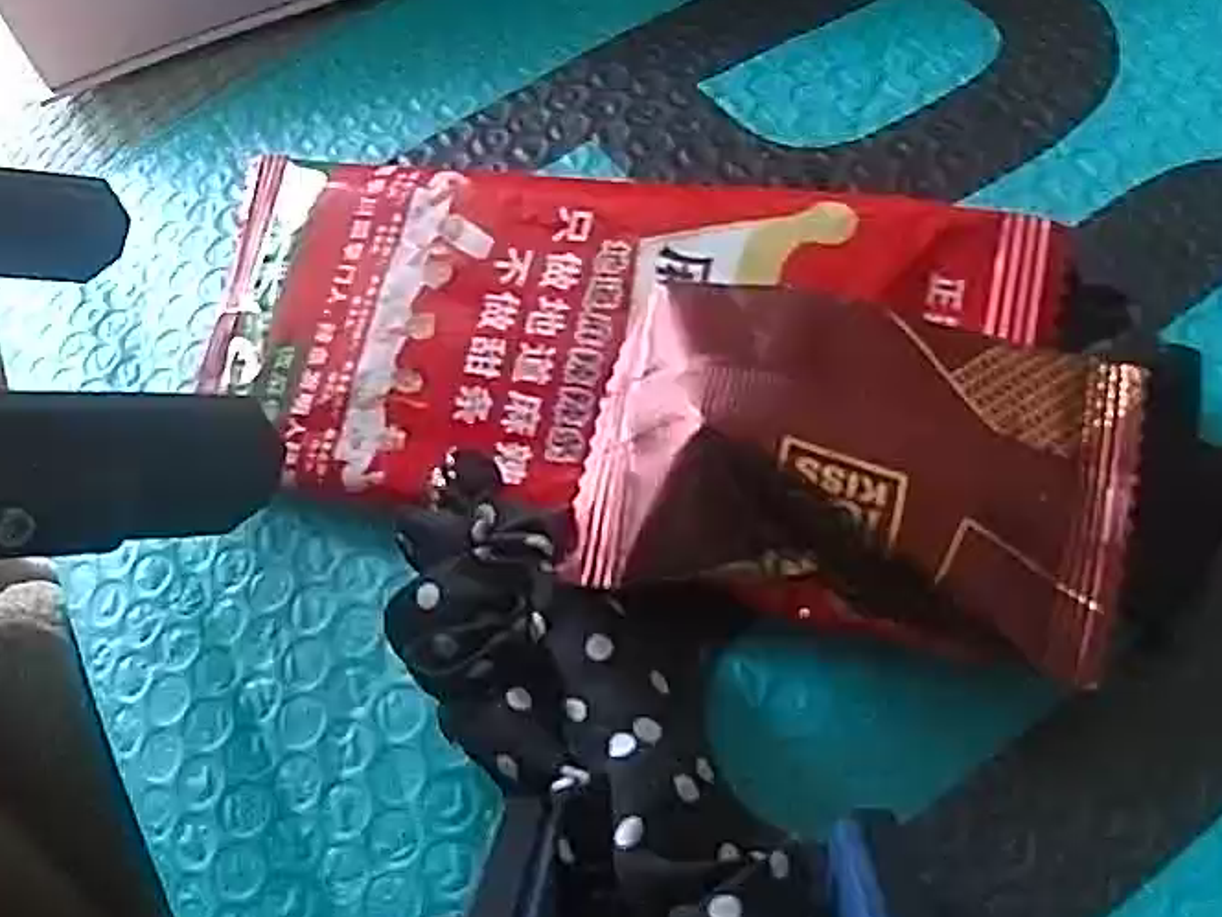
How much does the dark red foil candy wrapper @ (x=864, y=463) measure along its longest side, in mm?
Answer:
Approximately 68 mm.
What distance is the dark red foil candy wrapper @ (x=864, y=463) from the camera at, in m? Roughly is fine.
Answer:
Depth: 0.13 m.
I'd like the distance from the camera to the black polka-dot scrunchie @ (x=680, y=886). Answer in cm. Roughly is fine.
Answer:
About 12 cm.
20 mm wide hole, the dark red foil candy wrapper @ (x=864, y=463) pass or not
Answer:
no
